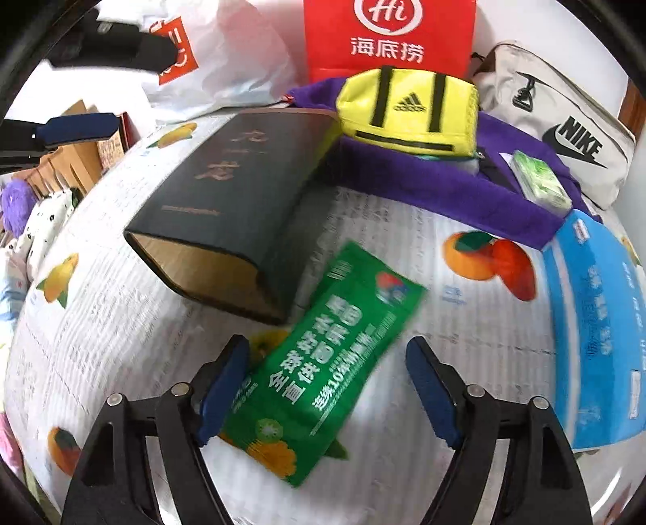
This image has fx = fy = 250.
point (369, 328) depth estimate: 12cm
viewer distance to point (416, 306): 13cm
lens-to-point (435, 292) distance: 14cm
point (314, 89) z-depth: 24cm
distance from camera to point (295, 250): 11cm
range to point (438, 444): 9cm
